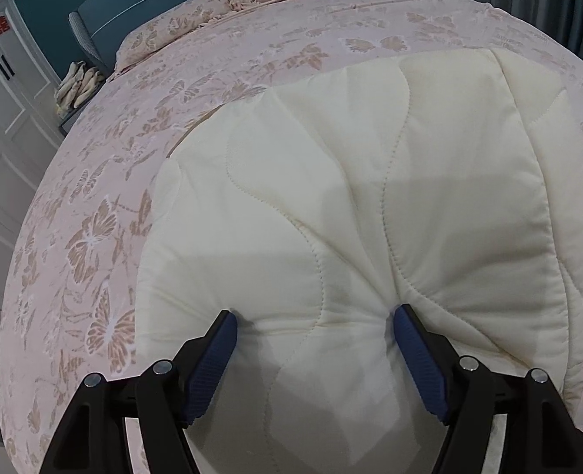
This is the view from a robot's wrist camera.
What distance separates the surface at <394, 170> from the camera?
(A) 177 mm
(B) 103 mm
B
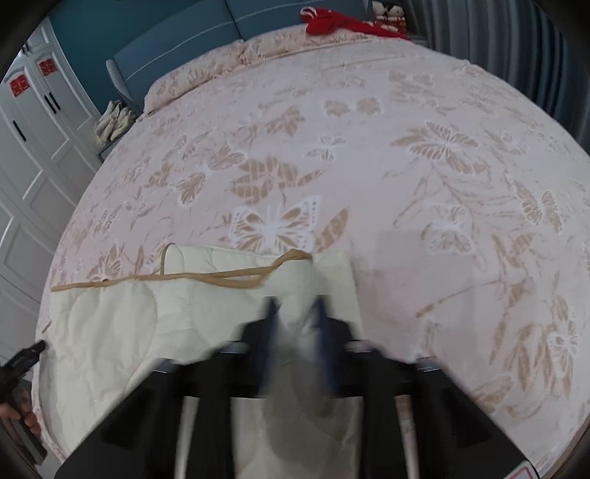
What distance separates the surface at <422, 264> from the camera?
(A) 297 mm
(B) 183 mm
B
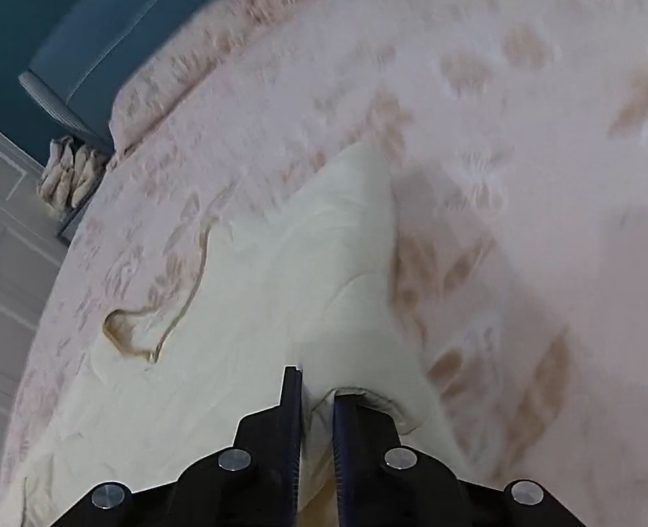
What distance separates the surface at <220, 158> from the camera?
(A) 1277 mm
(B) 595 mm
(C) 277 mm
B
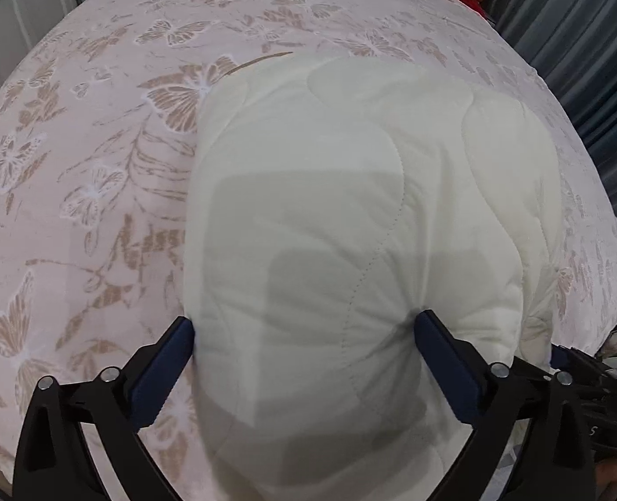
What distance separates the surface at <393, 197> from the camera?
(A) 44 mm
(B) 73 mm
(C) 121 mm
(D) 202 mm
C
